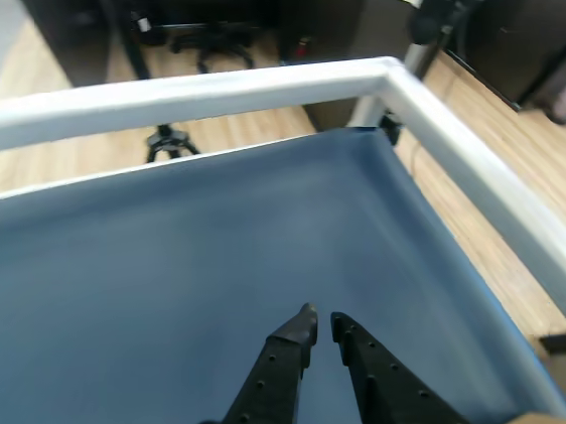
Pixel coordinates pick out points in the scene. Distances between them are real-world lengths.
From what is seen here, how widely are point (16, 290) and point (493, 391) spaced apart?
0.422 meters

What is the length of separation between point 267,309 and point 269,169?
155mm

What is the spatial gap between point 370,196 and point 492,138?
1520 millimetres

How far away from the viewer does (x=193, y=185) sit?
0.278 meters

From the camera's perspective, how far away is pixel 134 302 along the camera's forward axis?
219 mm

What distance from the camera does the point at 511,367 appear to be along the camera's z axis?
19.9 cm

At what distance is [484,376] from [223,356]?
221 mm

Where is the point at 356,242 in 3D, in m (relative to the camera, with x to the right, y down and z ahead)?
(0.076, 0.032, 0.257)

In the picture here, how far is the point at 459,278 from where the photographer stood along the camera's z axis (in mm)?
233

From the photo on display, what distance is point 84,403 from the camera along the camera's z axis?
18.4 centimetres

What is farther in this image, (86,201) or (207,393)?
(86,201)

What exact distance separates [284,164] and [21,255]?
0.275m

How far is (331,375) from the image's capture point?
200mm

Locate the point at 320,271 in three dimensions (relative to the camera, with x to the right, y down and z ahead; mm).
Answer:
(37, 59, 241)

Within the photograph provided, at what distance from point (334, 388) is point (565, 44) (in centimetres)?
195.0

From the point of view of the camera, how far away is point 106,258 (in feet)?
0.777

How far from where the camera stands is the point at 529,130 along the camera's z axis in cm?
138.4

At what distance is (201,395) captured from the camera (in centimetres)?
18.9

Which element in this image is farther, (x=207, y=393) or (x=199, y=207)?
(x=199, y=207)

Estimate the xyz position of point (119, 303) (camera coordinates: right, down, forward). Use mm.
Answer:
(-145, 82, 218)
